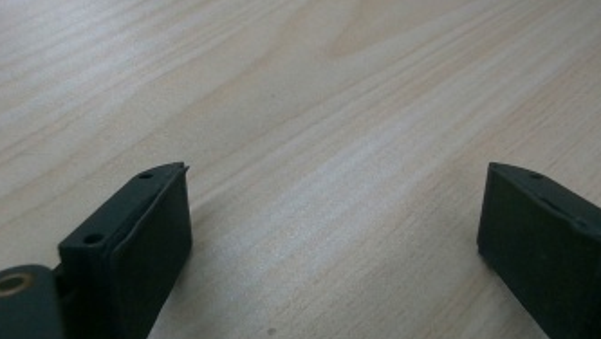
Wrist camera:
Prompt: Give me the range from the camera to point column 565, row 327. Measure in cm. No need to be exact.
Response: 7

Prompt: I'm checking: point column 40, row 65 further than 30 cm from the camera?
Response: nope

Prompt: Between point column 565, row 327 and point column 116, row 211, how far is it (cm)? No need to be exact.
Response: 8

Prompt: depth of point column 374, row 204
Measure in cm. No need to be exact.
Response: 11

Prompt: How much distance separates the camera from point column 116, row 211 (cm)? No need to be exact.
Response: 7

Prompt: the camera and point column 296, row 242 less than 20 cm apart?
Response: yep

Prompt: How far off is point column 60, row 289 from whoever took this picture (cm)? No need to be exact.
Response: 6

